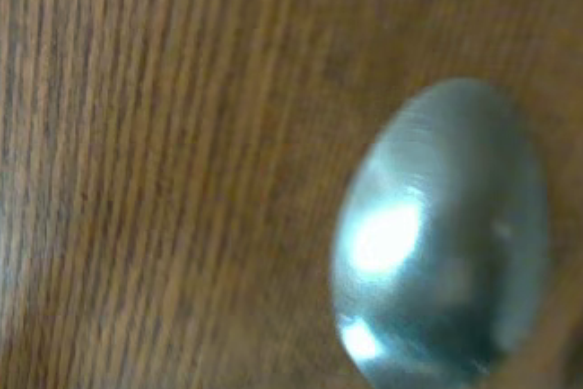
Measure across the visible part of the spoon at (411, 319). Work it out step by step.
Physical size ≈ 3.4 cm
Opposite edges: (336, 316), (532, 325)
Size in pixels = √((532 - 336)² + (325 - 316)²) = 196 px
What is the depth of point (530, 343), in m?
0.101
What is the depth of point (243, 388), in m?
0.101
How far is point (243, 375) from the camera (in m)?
0.100
